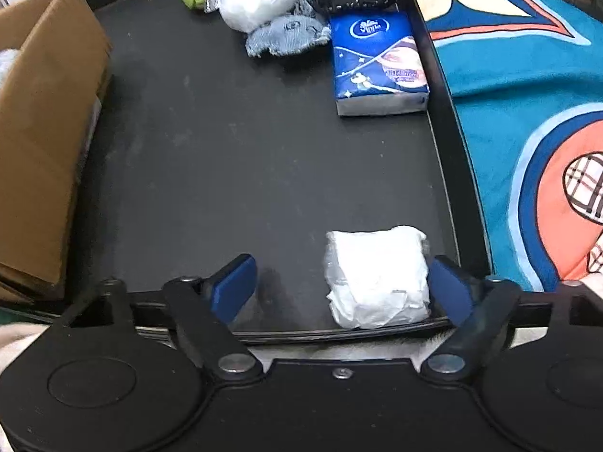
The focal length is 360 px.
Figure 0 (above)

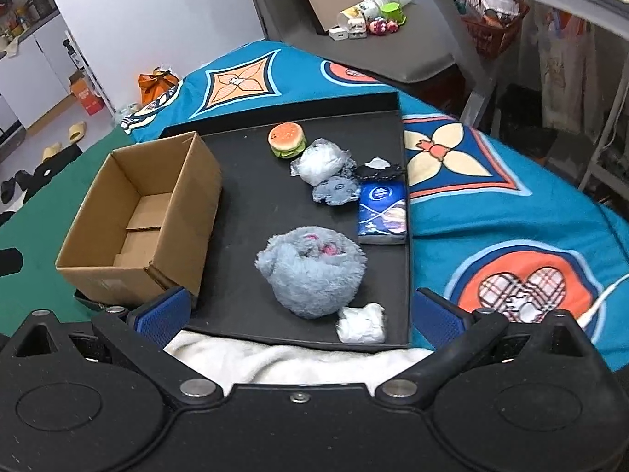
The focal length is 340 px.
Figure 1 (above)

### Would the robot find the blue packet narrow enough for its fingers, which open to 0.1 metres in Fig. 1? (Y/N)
Y

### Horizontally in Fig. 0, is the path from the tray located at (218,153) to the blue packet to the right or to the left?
right

